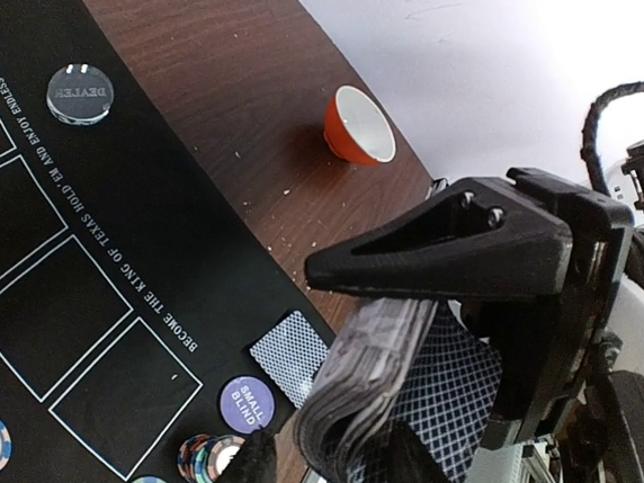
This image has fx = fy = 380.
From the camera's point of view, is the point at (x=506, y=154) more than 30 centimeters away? Yep
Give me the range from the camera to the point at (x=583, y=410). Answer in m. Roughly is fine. About 0.08 meters from the camera.
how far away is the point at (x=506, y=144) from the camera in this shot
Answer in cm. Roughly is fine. It's roughly 67 centimeters from the lens.
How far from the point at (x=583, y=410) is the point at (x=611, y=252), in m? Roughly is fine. I get 0.05 meters.
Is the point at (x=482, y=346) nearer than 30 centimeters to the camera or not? Yep
